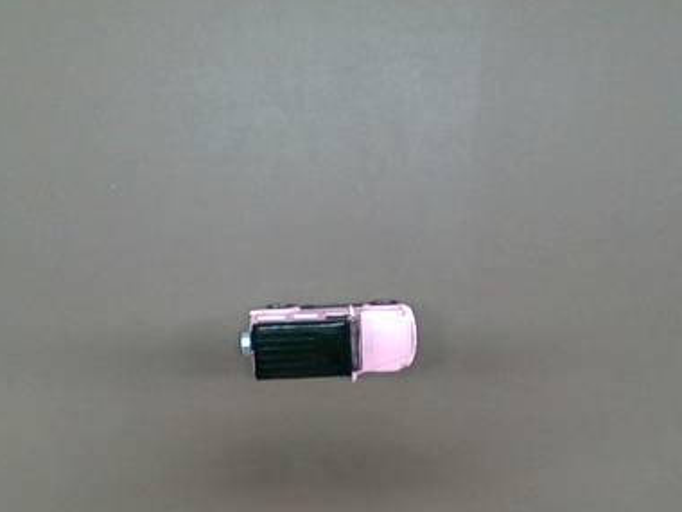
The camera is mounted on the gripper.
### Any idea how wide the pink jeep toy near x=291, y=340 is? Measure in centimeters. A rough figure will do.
5 centimeters

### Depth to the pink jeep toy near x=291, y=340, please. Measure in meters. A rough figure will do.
0.51 meters

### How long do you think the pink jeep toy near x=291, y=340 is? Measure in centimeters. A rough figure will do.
13 centimeters

